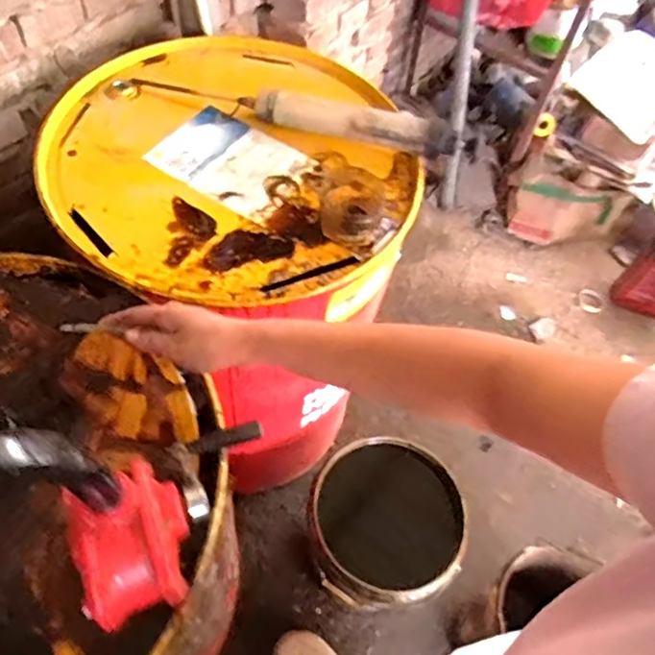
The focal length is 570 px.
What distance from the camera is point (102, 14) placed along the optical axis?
940mm

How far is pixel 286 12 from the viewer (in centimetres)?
120.5

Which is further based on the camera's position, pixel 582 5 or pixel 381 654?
pixel 582 5

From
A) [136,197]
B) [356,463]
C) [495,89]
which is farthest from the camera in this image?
[495,89]

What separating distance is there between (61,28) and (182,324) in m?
0.676

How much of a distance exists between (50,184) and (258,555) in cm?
96.2

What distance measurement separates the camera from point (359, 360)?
1.559ft

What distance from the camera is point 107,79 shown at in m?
0.898

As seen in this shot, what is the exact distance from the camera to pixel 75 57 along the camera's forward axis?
3.089 ft

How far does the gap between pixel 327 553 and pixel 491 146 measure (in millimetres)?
1444

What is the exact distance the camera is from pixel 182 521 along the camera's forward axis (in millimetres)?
424

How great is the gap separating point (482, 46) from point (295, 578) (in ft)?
5.231

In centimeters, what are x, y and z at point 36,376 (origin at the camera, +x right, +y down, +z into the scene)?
(-33.3, 5.6, 65.3)

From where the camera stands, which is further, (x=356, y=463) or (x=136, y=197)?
(x=356, y=463)

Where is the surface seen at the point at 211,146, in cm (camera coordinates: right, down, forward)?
(-17.7, -27.8, 87.2)

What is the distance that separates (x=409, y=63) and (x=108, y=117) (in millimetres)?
1378

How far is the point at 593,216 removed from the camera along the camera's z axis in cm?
193.7

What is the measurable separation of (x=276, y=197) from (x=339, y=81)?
0.930 ft

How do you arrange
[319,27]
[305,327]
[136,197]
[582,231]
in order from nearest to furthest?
[305,327], [136,197], [319,27], [582,231]

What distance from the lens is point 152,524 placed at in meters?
0.390

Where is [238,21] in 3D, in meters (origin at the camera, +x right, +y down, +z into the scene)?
(-0.190, -0.653, 1.213)

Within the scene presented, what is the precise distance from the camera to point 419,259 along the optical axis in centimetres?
189.0

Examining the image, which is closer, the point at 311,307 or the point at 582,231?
the point at 311,307
